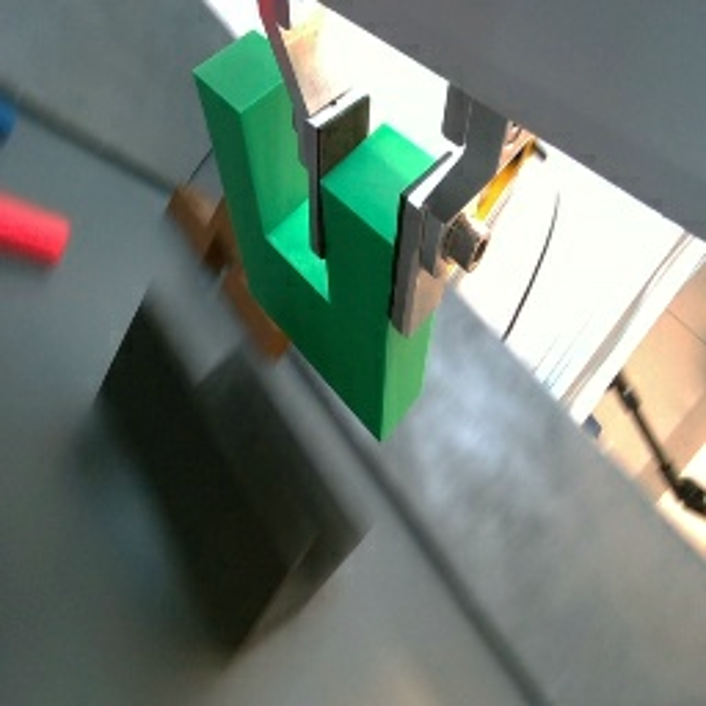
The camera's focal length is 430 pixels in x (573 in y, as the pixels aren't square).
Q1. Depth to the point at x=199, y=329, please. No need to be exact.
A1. 0.34 metres.

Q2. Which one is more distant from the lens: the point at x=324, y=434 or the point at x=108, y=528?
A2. The point at x=324, y=434.

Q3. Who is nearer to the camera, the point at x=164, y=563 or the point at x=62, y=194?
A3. The point at x=164, y=563.

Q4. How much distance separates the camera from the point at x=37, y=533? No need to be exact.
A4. 0.15 metres.

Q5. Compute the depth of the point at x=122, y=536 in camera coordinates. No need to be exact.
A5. 0.17 metres.

